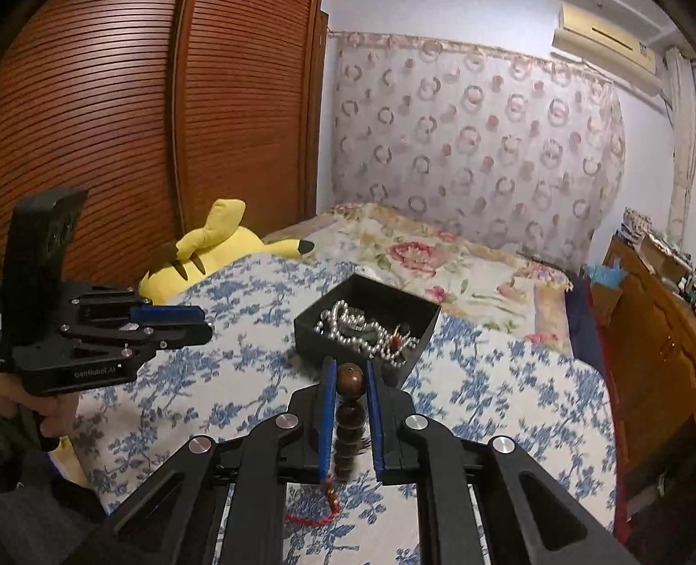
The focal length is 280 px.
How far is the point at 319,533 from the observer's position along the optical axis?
16.0cm

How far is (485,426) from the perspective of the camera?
0.248 meters

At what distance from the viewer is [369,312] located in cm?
39.2

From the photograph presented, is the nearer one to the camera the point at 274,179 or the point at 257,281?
the point at 257,281

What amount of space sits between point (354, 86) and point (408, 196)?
102.8cm

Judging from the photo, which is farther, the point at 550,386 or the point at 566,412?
the point at 550,386

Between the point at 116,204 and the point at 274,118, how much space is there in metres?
0.755

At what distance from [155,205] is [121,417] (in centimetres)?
78.5

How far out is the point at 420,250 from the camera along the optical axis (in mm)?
1271

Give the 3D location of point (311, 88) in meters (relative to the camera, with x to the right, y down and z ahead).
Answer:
(-0.183, -0.972, 1.166)

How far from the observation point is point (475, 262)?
1.214 meters

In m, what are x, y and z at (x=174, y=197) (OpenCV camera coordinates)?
(-0.604, -0.303, 0.822)

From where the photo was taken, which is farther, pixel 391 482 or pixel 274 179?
pixel 274 179

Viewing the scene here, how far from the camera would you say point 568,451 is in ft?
0.667

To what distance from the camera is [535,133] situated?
4.742ft

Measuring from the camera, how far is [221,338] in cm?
34.5

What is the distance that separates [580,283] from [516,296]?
0.546 meters

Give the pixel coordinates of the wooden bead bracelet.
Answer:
[350, 378]
